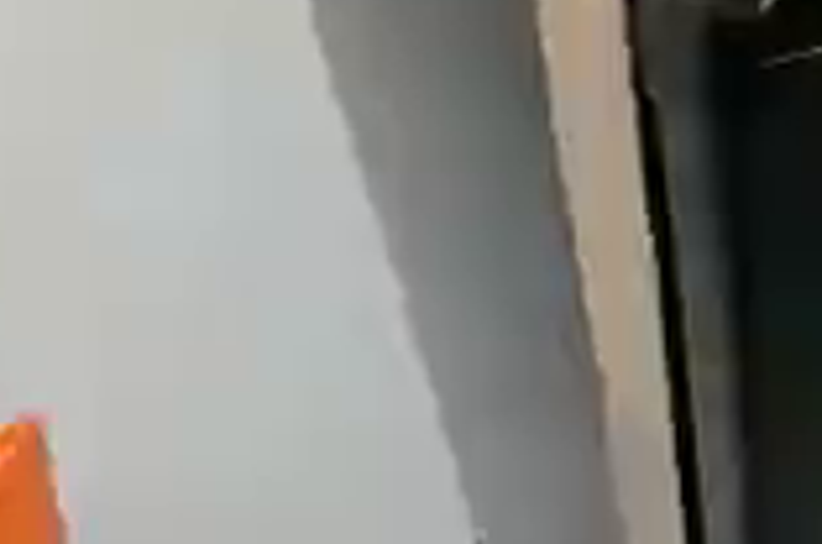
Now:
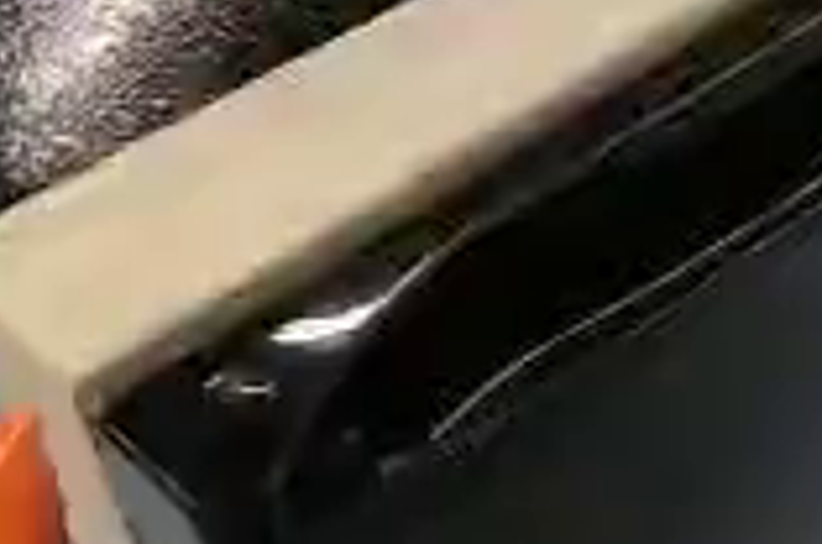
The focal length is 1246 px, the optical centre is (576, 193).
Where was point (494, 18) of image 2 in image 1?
out of view
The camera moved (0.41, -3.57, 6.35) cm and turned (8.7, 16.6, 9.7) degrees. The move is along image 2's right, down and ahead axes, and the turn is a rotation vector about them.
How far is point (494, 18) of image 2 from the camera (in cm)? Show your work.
Match in image 1: out of view, so can't triangulate
Estimated depth ≈ 25.9 cm
